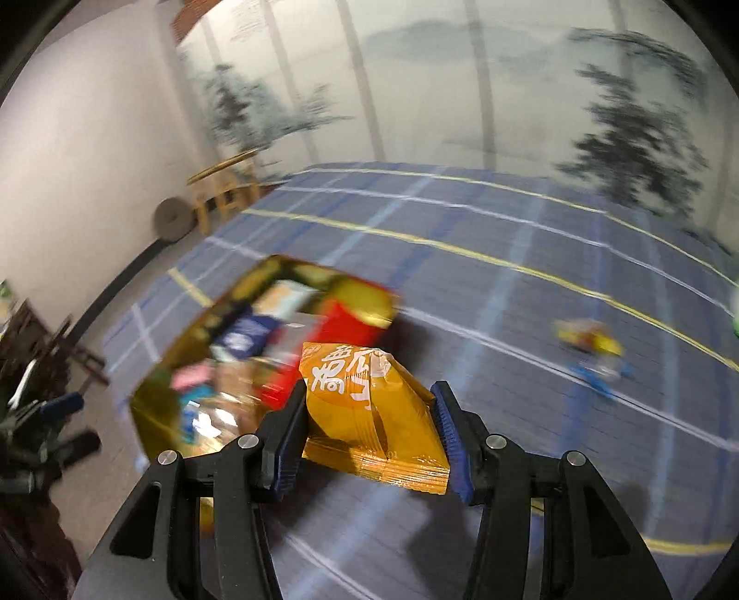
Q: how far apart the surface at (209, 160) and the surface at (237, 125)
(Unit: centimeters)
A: 138.9 cm
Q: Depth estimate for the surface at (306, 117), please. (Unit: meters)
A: 1.206 m
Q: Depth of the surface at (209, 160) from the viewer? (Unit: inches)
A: 96.3 in
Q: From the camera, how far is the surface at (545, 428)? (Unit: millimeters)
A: 165 mm
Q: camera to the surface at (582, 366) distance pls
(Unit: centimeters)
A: 18.5 cm
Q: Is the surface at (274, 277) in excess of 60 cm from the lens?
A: nope
